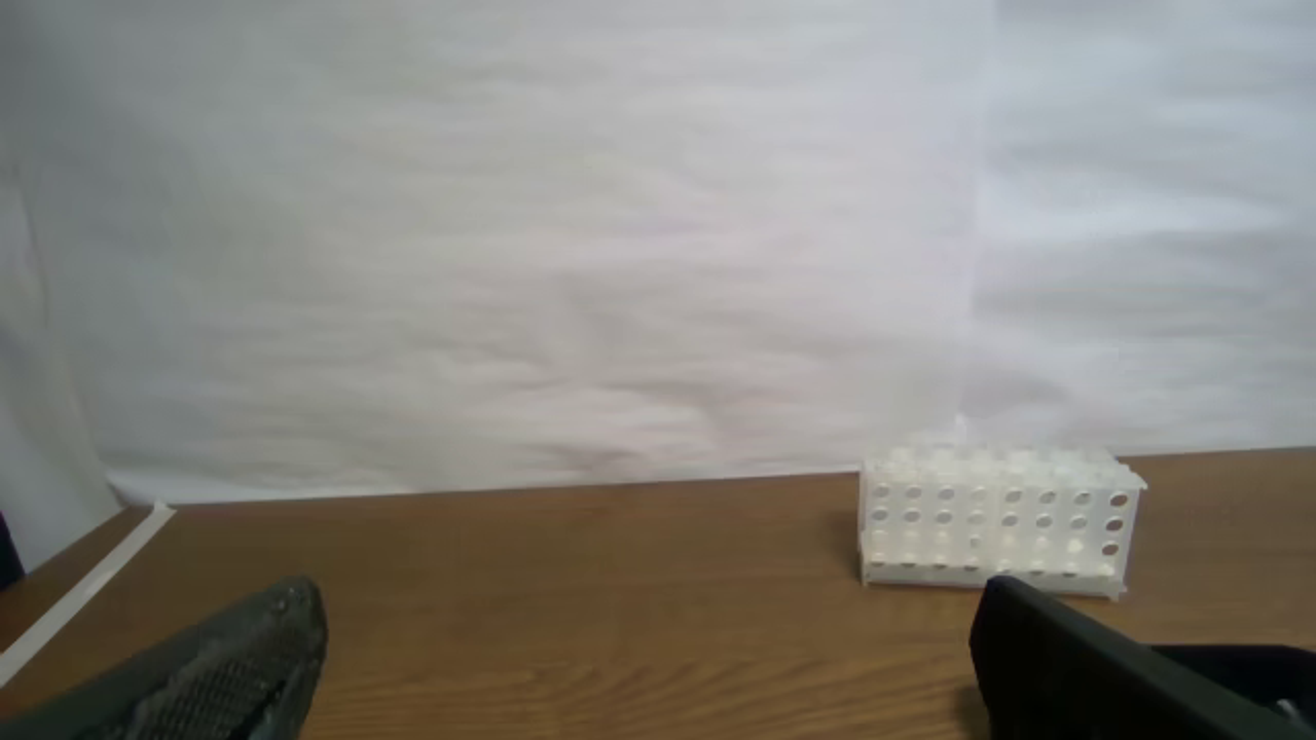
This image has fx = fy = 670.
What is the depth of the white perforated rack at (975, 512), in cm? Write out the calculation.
True span: about 19.0 cm
Opposite edges: (861, 508), (1132, 526)
Span in pixels = sqrt((1132 - 861)^2 + (526 - 508)^2) = 272 px
Depth = focal length * true span / span in pixels = 670 * 19.0 / 272 = 46.8 cm
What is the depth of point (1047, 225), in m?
0.607
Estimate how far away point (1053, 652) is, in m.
0.076
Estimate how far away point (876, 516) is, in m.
0.496
